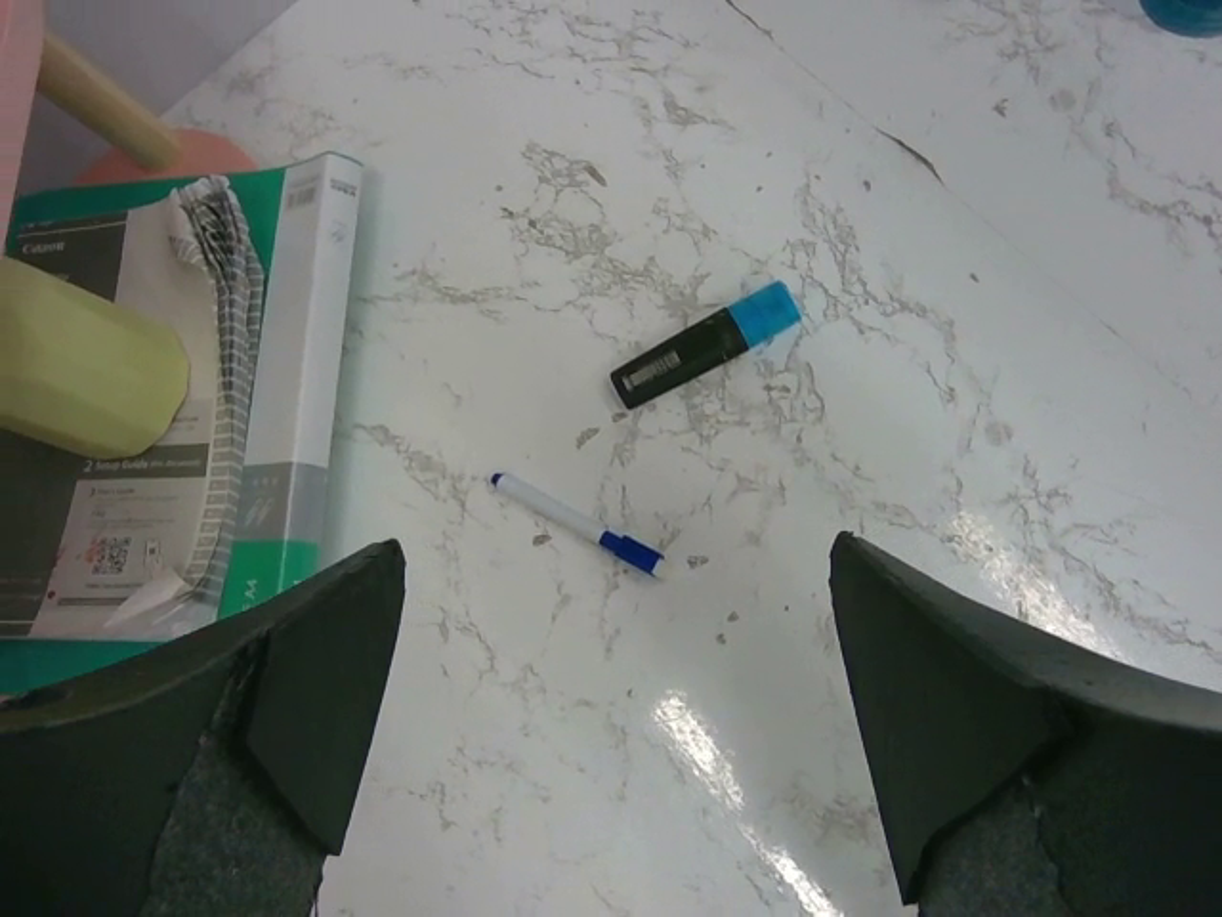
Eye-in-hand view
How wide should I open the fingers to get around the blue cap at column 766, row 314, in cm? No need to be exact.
about 3 centimetres
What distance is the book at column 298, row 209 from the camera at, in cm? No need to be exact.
about 44 centimetres
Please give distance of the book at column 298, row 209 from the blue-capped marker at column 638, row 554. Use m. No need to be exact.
about 0.29 metres
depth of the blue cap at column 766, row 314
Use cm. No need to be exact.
about 40 centimetres
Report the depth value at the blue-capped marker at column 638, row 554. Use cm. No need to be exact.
about 38 centimetres
